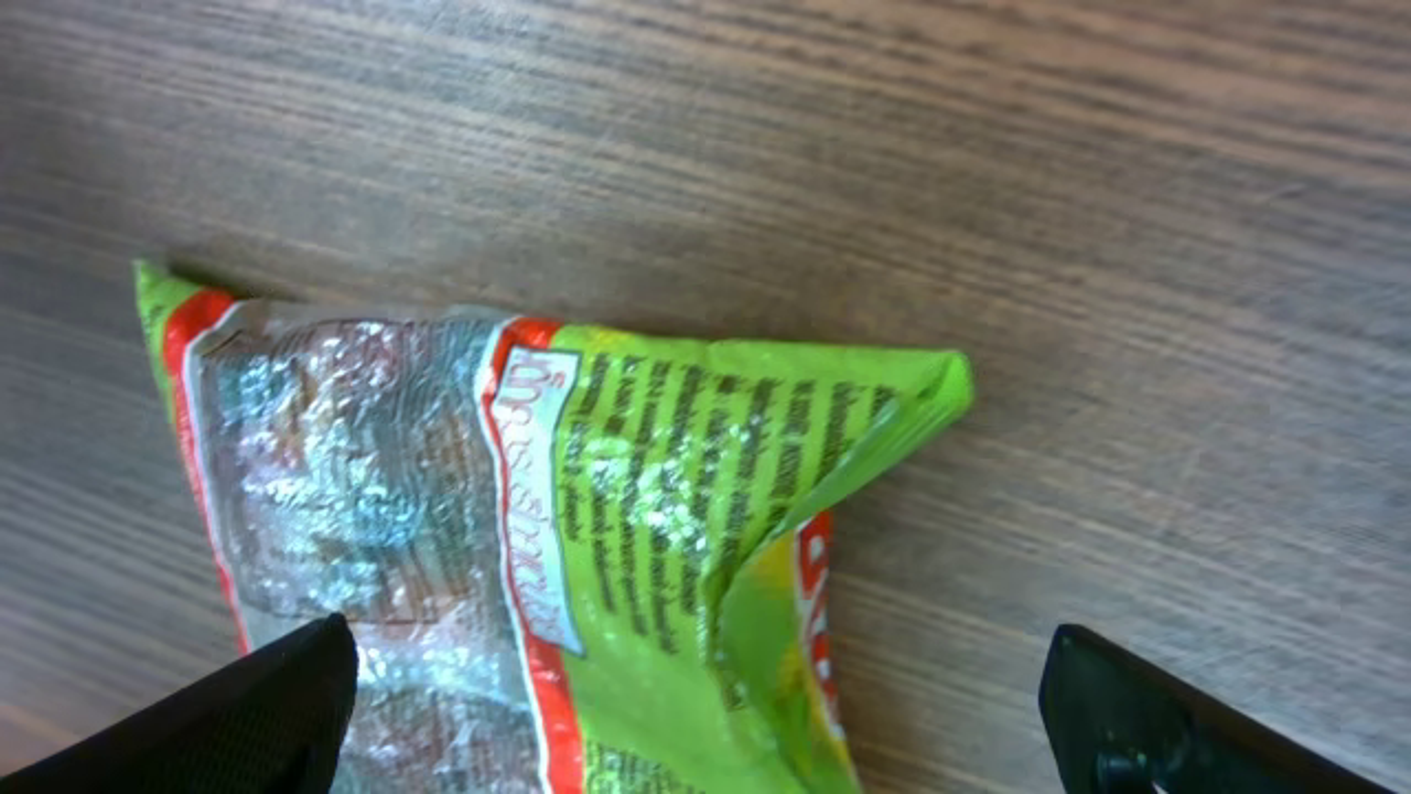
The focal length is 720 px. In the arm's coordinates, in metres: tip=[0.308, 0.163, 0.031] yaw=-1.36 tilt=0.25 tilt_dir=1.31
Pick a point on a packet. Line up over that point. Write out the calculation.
Packet: at (521, 486)
Where the gripper would land: (706, 632)
Gap right in the picture: about -0.030 m
Gap up in the picture: about 0.017 m
Picture right, in the arm's axes = (cos(yaw), sin(yaw)) = (cos(-1.36), sin(-1.36)) = (0.209, -0.978)
Picture up, in the arm's axes = (-sin(yaw), cos(yaw)) = (0.978, 0.209)
Move = gap right * picture right + gap up * picture up = -0.030 * (0.209, -0.978) + 0.017 * (0.978, 0.209) = (0.010, 0.033) m
Target = tip + move = (0.308, 0.163) + (0.010, 0.033) = (0.318, 0.196) m
Length of the move = sqrt(0.010^2 + 0.033^2) = 0.034 m
Lined up before moving (within 0.02 m)? 0.034 >= 0.02, so no
